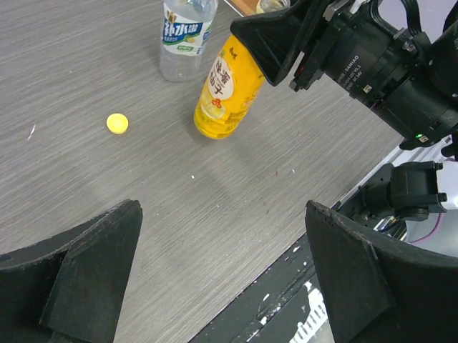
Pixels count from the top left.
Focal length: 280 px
Q: Find the displacement vector from the gripper fingertips to the yellow-orange plastic bottle, in inches, with components along the camera axes, x forward, y right, z down.
A: 6.7, 0.4, -4.9
